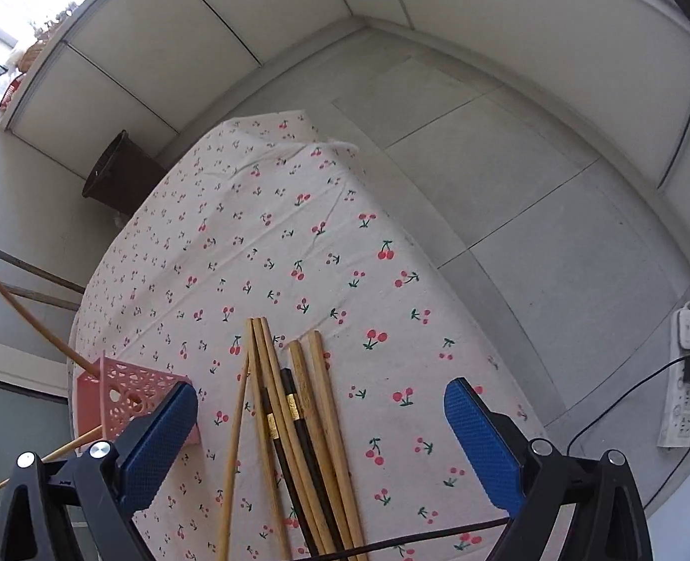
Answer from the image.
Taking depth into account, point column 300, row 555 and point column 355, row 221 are 0.28 m apart.
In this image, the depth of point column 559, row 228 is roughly 0.42 m.
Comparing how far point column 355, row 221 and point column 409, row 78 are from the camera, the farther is point column 409, row 78.
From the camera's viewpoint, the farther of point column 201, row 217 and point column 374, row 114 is point column 374, row 114.
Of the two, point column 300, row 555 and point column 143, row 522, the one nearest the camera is point column 300, row 555.
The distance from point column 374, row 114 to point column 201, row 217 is 0.55 m.
